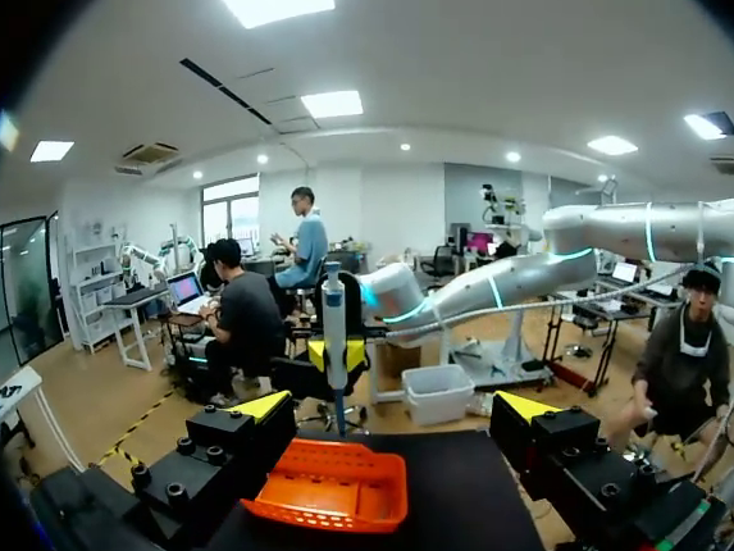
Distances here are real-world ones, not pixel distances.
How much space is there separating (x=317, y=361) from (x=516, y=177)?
19.677ft

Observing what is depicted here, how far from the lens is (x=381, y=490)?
1.260 ft

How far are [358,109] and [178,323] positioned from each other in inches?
107.52

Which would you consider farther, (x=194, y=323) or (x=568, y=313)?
(x=568, y=313)

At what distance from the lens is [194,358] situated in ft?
6.92

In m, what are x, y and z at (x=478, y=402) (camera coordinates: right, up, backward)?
(0.763, -0.880, -1.621)

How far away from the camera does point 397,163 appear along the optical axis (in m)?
4.89

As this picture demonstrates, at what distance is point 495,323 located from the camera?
130.49 inches

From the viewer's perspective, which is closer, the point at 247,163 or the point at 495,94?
the point at 495,94

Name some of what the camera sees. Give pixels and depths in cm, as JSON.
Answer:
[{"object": "pipette", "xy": [336, 336], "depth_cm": 28.8}, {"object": "bin", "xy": [333, 487], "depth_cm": 39.1}]

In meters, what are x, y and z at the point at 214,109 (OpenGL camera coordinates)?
(-1.651, 1.782, -2.157)

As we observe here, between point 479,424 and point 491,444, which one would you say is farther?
point 479,424

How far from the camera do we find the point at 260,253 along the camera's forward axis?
17.233 feet

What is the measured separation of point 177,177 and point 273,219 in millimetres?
2212

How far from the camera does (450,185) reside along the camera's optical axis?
497.5 centimetres

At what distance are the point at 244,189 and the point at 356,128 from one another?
10.702 feet

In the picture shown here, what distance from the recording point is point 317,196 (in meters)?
4.97

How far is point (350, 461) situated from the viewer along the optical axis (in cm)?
41.2
